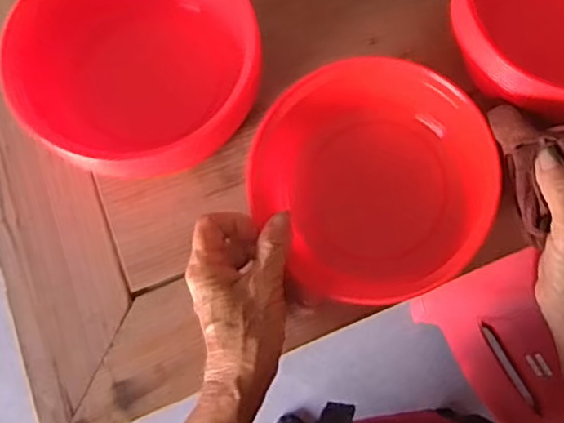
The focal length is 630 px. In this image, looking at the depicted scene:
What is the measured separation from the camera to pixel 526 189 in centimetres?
40.1

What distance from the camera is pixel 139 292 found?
1.587 feet

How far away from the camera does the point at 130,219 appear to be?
50.0cm

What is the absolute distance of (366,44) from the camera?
0.525 m

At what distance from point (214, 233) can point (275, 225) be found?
4.0 centimetres

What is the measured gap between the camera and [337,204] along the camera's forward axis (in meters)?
0.476

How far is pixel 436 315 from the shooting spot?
1.092 metres

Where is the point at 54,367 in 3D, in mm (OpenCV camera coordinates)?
(-157, 109, 473)

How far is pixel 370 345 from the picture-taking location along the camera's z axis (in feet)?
4.202

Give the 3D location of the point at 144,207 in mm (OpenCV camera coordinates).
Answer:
(-103, -4, 501)

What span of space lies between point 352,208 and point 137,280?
0.167 metres

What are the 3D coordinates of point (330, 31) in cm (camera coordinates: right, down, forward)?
(4.2, -15.4, 53.2)

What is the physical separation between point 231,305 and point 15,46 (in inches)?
9.05

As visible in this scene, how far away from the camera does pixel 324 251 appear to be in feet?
1.541

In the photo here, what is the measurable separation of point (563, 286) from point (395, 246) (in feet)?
0.420

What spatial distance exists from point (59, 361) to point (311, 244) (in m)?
0.194

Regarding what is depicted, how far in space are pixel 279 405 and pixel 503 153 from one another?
3.022 ft

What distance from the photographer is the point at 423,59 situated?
513mm
